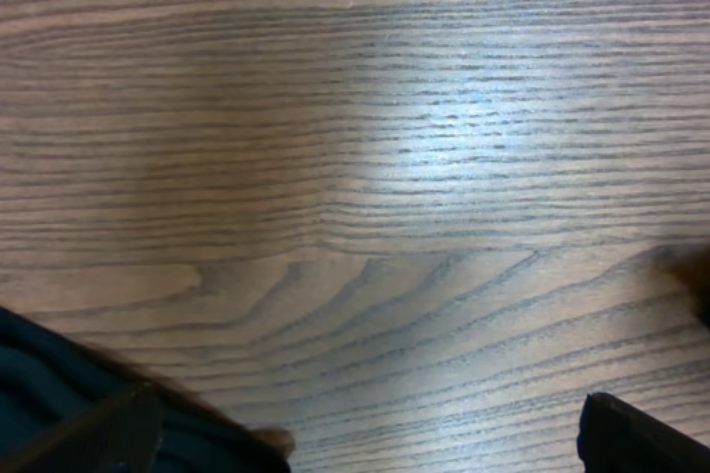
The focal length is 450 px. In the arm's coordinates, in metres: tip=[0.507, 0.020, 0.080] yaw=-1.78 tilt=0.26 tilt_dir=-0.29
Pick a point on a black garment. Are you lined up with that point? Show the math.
Black garment: at (17, 379)
Spot straight below the gripper: (366, 293)
Gap right in the image ≈ -0.135 m
Gap up in the image ≈ -0.033 m
Image right, in the arm's axes = (cos(yaw), sin(yaw)) = (cos(-1.78), sin(-1.78)) = (-0.208, -0.978)
Image up, in the arm's axes = (-sin(yaw), cos(yaw)) = (0.978, -0.208)
Move = gap right × image right + gap up × image up = -0.135 × (-0.208, -0.978) + (-0.033) × (0.978, -0.208) = (-0.004, 0.139) m
New position = tip + move = (0.507, 0.020) + (-0.004, 0.139) = (0.503, 0.159) m
Distance to move = √((-0.004)² + 0.139²) = 0.139 m
Lined up (within 0.02 m)? 0.139 ≥ 0.02, so no
